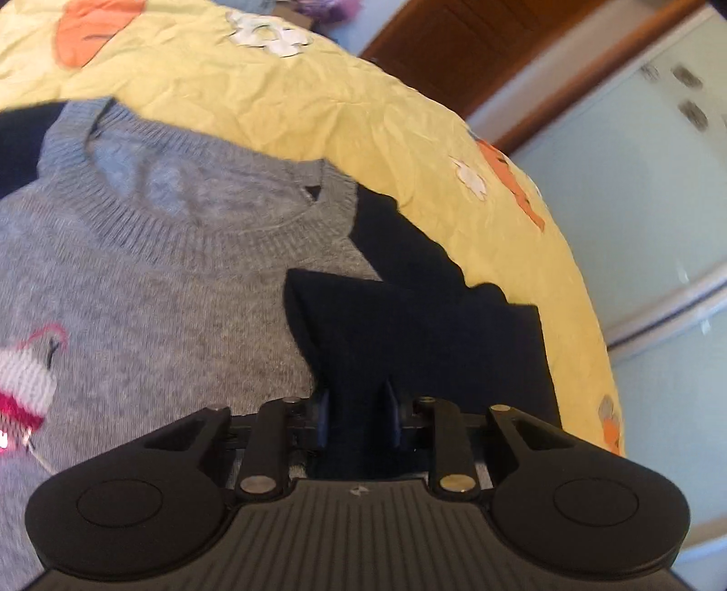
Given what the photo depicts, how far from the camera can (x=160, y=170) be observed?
0.147 m

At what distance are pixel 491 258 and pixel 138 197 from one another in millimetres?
294

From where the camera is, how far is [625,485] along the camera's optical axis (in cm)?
4.6

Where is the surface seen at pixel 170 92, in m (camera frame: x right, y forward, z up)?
(-0.125, 0.169, 0.140)

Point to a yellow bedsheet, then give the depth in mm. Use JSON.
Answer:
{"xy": [318, 100], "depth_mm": 253}

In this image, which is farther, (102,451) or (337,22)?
(337,22)

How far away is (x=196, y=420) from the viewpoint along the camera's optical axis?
0.083 meters

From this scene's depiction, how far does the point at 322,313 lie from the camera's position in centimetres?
16.3

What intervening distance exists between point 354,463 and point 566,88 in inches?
51.97

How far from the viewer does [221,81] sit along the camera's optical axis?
0.651 feet

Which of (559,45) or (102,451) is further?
(559,45)

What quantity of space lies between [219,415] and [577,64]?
2364 mm

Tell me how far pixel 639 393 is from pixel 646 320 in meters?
0.184

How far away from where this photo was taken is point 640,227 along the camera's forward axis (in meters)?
0.701

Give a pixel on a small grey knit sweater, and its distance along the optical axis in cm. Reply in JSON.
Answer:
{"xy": [159, 282], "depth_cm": 12.7}

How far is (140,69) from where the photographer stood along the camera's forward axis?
158 millimetres

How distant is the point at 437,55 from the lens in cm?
166.1

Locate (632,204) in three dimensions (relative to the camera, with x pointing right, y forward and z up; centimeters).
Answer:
(79.8, 72.4, 28.6)

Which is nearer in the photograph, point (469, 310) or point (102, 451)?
point (102, 451)
